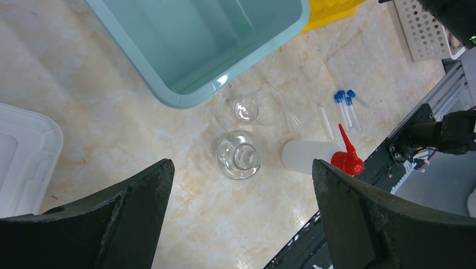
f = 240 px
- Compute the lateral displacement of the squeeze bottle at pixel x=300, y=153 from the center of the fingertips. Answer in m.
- Just about 0.098m right.
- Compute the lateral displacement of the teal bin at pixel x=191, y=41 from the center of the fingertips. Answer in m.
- Just about 0.079m left.
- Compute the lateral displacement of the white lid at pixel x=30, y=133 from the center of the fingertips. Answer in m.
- Just about 0.254m left.
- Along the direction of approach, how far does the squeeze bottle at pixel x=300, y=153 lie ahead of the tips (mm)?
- Roughly 159mm.
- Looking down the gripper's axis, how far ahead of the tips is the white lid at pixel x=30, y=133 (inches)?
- 4.2in from the fingertips.
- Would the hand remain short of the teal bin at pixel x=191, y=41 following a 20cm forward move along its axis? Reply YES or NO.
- YES
